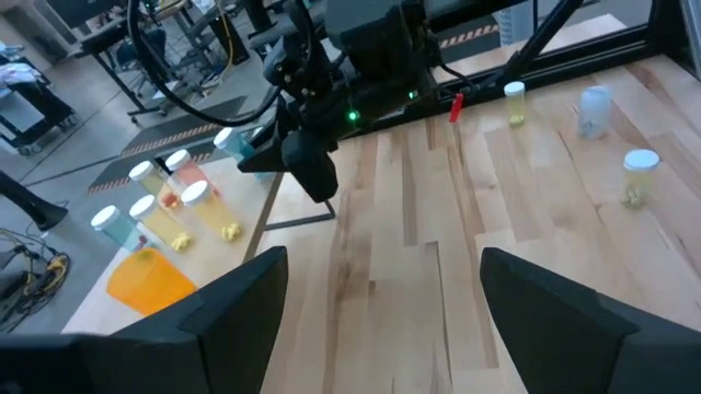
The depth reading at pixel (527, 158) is 47.7 centimetres.
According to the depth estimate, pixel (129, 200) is 276.6 centimetres from the camera.
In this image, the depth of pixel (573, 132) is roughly 47.8 centimetres.
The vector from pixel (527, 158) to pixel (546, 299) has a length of 45.3 centimetres.
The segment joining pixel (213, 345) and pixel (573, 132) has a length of 53.9 centimetres.
